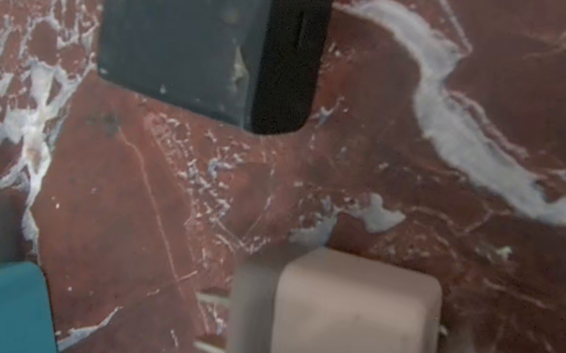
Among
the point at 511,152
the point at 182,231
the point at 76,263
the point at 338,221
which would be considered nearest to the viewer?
the point at 511,152

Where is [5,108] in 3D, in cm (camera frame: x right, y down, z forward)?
(-10.8, -2.6, 19.3)

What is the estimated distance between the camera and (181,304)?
6.12 inches

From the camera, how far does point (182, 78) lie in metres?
0.109

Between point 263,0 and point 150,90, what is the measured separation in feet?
0.124

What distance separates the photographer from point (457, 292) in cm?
10.8

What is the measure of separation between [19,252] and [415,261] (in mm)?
162

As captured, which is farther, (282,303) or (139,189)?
(139,189)

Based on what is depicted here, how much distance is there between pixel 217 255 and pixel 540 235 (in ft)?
0.302

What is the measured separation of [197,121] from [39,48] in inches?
3.08

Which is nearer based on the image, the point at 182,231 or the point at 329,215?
the point at 329,215

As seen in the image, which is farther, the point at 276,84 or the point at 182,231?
the point at 182,231

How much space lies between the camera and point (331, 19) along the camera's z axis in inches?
4.58

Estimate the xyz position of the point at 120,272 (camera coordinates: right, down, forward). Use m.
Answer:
(-0.055, 0.030, 0.169)

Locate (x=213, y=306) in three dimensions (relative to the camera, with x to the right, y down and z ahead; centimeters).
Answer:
(-2.0, 3.7, 14.9)

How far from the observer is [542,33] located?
3.58 inches

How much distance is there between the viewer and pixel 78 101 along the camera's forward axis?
6.73 inches

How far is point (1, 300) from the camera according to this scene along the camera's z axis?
17.8cm

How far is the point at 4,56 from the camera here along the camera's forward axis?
19.0cm

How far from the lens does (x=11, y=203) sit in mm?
198

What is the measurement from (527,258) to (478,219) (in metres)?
0.013

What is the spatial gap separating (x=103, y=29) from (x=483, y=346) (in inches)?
4.72

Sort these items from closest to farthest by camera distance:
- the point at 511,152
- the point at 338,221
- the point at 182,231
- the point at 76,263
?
the point at 511,152, the point at 338,221, the point at 182,231, the point at 76,263
